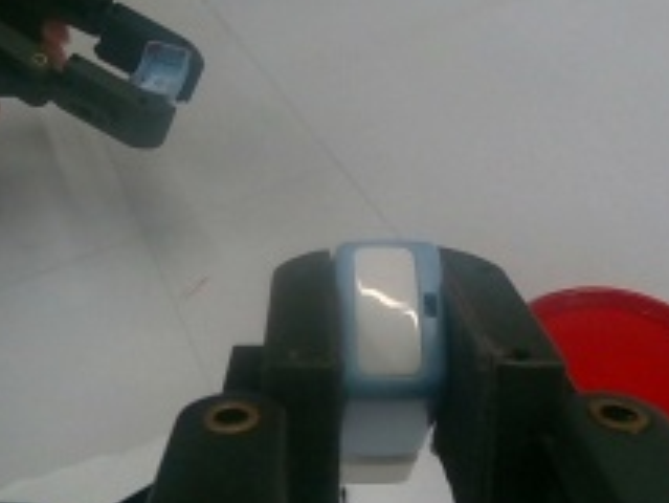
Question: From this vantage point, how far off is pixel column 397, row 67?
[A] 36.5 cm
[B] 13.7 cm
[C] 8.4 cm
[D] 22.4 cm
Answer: [A] 36.5 cm

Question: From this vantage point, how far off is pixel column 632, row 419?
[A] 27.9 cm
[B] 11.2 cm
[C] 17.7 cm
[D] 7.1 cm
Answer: [D] 7.1 cm

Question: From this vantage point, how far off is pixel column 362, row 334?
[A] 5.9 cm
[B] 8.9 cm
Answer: [B] 8.9 cm

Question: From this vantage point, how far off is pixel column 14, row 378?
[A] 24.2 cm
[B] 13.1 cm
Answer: [A] 24.2 cm

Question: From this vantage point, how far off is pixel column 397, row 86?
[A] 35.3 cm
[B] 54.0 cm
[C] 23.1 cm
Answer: [A] 35.3 cm

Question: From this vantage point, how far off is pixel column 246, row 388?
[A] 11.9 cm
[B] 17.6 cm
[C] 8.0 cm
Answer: [C] 8.0 cm

